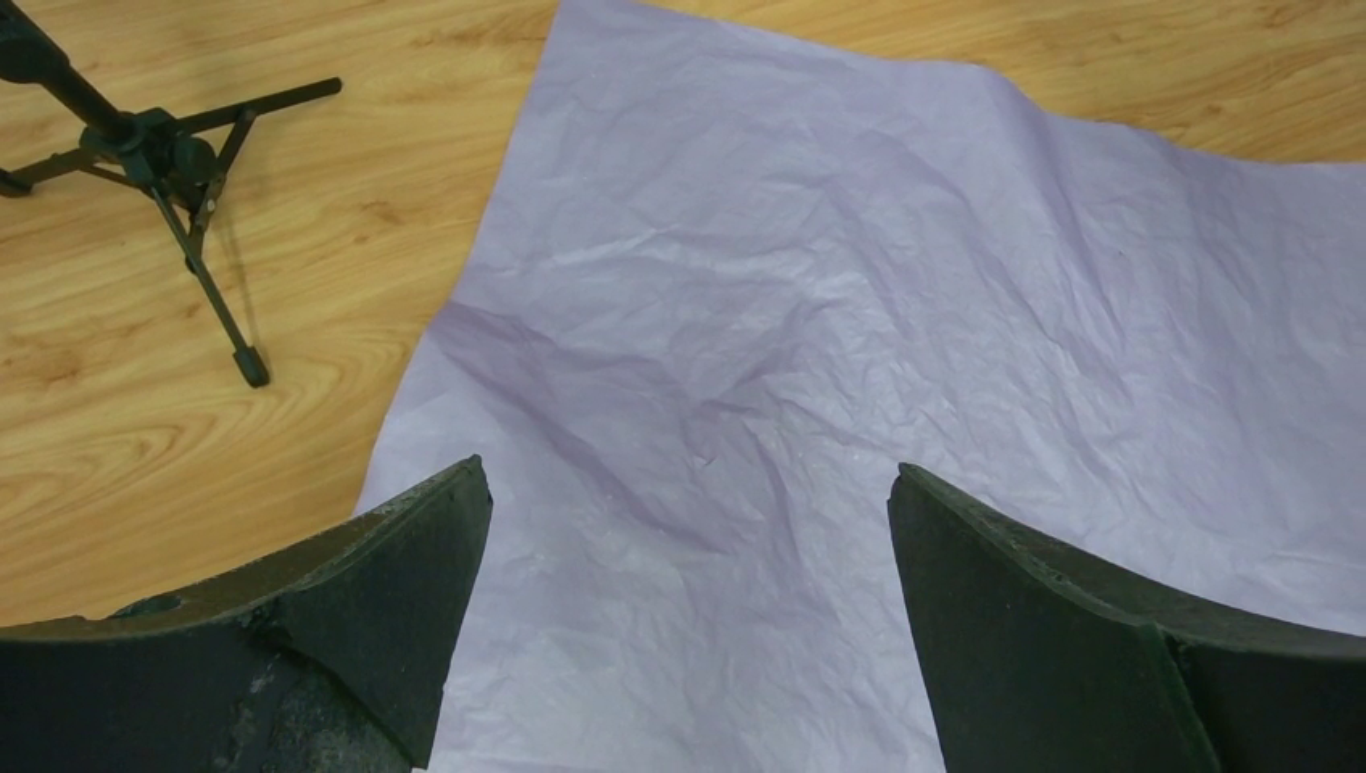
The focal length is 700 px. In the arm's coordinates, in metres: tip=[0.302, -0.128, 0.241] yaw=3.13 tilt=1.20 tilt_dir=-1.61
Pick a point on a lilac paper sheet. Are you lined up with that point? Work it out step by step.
Lilac paper sheet: at (832, 269)
Going straight down, the gripper lands at: (663, 550)
Gap right in the picture ≈ 0.097 m
Gap up in the picture ≈ 0.167 m
Picture right, in the arm's axes = (cos(yaw), sin(yaw)) = (cos(3.13), sin(3.13)) = (-1.000, 0.012)
Picture up, in the arm's axes = (-sin(yaw), cos(yaw)) = (-0.012, -1.000)
Move = gap right × picture right + gap up × picture up = 0.097 × (-1.000, 0.012) + 0.167 × (-0.012, -1.000) = (-0.099, -0.166) m
Target = tip + move = (0.302, -0.128) + (-0.099, -0.166) = (0.203, -0.294) m
Length of the move = √((-0.099)² + (-0.166)²) = 0.193 m
Lined up (within 0.02 m)? 0.193 ≥ 0.02, so no
